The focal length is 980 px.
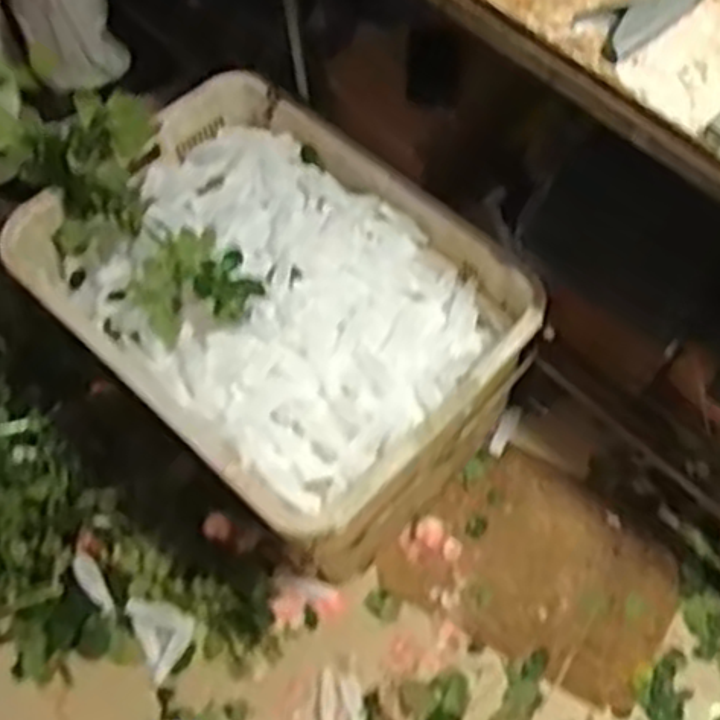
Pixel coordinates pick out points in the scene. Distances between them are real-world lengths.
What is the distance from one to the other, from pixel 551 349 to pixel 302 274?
421 mm

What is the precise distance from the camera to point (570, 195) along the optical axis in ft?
4.086

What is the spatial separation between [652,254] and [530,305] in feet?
0.585

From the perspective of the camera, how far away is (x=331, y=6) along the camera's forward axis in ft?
4.748

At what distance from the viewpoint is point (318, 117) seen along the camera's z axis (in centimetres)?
152.1

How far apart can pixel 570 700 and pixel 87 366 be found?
33.82 inches

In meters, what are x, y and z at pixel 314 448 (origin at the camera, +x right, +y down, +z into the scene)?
(-0.053, 0.108, 1.309)

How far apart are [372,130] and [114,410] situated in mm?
570

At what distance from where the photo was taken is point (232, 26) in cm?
176.2

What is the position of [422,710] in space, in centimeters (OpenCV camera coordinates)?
(9.5, 47.6, 145.1)

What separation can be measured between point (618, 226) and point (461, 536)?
0.551 m

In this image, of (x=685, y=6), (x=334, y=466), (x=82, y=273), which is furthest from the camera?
(x=82, y=273)

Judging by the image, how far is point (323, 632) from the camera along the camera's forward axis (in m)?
1.495

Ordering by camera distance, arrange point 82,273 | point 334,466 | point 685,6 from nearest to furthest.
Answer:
1. point 685,6
2. point 334,466
3. point 82,273

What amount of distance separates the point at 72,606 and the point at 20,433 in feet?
0.866

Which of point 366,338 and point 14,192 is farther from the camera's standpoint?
point 14,192

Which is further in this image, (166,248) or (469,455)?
(469,455)

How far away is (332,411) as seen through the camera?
133.9cm

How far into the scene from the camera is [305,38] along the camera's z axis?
4.801 feet

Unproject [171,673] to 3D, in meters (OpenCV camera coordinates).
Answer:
(-0.248, 0.419, 1.483)

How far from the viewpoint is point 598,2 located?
0.992 metres

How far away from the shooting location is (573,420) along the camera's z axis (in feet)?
5.132

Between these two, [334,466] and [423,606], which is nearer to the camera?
[334,466]
